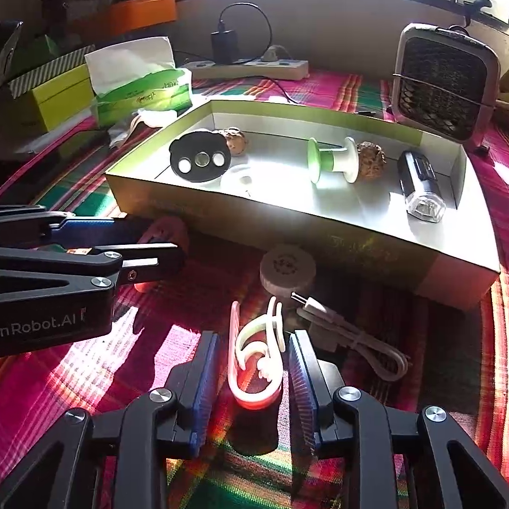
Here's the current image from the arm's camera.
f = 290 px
Camera distance of the open cardboard box at (x=348, y=238)?
128 mm, roughly.

Give a pixel on a round puck, and its distance along the optical axis in millimetres.
(x=286, y=271), 133 mm

Point to a pink clip.
(x=256, y=361)

